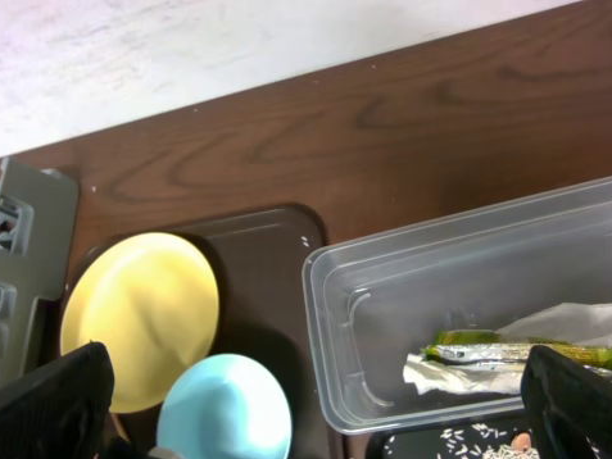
Input: I need the approach-axis distance from the fingertips to the dark brown serving tray @ <257, 244>. Give it in millimetres. No need to be exact. Spell it out.
Output: Three hundred thirty-one millimetres
Input: Must the end effector translate rightward to align with the dark brown serving tray @ <257, 244>? Answer yes or no.
Output: No
